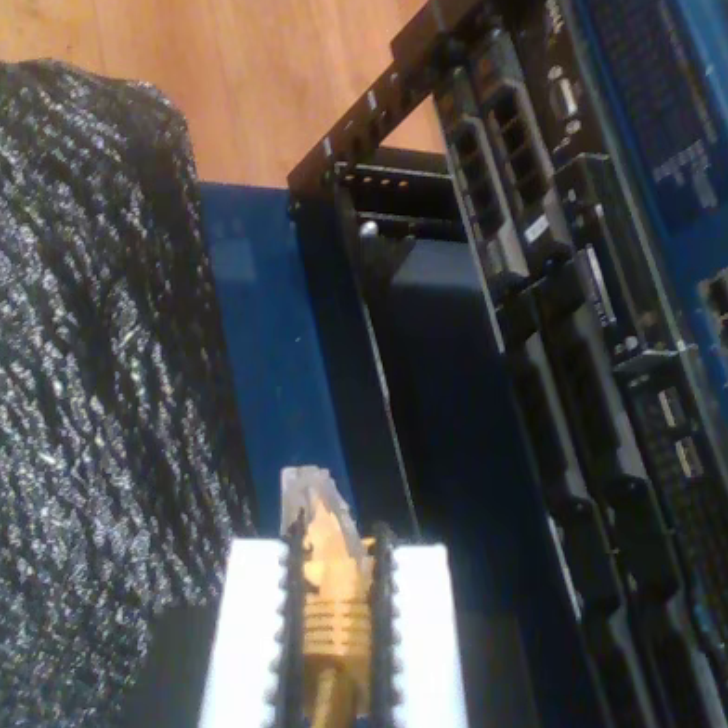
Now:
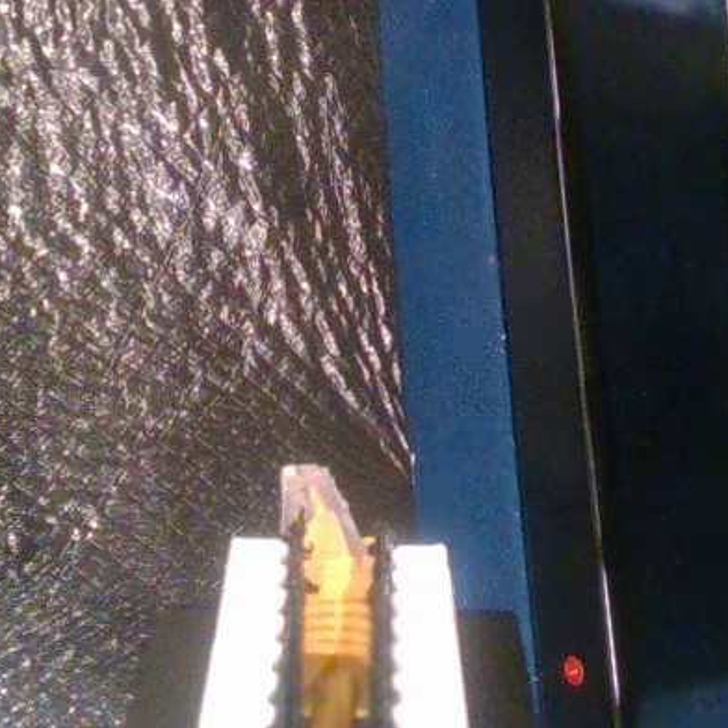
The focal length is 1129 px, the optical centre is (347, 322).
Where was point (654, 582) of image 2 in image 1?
out of view
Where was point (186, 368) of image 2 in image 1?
[90, 669]
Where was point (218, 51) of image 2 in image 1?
[93, 397]
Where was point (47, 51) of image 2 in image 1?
out of view
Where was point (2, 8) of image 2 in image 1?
out of view
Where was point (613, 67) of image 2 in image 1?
[433, 345]
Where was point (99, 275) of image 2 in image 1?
[8, 601]
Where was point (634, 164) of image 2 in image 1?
[462, 423]
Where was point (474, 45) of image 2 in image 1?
[314, 345]
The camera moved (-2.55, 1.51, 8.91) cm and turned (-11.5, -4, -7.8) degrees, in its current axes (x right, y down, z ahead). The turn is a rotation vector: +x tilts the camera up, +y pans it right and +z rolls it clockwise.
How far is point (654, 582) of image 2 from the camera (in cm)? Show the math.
Same point in image 1: out of view, so can't triangulate
Depth ≈ 47.7 cm
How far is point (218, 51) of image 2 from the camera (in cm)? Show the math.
Same point in image 1: (93, 397)
Lens distortion: small
Corrected for the turn = (93, 397) rotated by (11.5, 4, 7.8) degrees = (180, 141)
Disparity in y = 141 - 51 = 90 px
Pixels from centre = 141 - 322 = -181 px
Depth = (focal length * move down - pixels from centre * move ahead) / disparity = (1129 * 1.51 - (-181) * 8.91) / 90 = (1704.79 - (-1612.71)) / 90 = 3317.5 / 90 = 36.9 cm
